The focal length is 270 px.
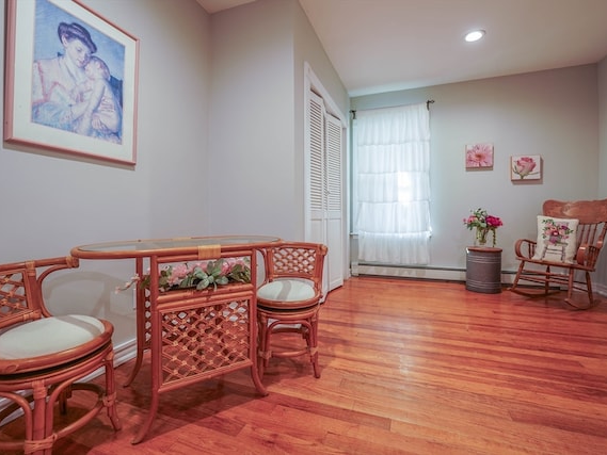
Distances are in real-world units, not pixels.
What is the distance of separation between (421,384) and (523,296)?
2.46 m

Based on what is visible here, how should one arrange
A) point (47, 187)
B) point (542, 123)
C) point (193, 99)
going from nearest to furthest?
point (47, 187) < point (193, 99) < point (542, 123)

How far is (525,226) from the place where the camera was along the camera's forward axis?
3.51 meters

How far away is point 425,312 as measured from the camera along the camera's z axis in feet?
8.43

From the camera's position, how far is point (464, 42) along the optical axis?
2836mm

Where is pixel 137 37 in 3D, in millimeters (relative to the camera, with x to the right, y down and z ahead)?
(-1051, -1196, 1699)

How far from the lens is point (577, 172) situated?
3348 mm

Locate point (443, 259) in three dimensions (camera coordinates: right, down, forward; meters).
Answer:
(1.93, 0.44, 3.83)

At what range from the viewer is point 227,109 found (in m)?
2.28

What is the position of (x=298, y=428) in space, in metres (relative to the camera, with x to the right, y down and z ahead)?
(-0.02, 0.84, 1.13)

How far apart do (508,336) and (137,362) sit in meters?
2.48

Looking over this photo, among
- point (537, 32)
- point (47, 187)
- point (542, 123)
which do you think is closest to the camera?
point (47, 187)

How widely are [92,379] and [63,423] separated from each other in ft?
1.14

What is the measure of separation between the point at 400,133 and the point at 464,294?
2244 millimetres

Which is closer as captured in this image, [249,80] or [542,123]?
[249,80]

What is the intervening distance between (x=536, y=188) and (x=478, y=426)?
3.44 m

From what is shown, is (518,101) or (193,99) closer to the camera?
(193,99)

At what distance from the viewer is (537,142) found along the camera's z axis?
347cm

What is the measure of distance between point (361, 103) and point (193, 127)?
2807mm

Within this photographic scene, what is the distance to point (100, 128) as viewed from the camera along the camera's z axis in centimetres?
152

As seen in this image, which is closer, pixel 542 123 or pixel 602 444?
pixel 602 444

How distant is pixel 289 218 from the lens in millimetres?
2125

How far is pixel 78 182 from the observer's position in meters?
1.43
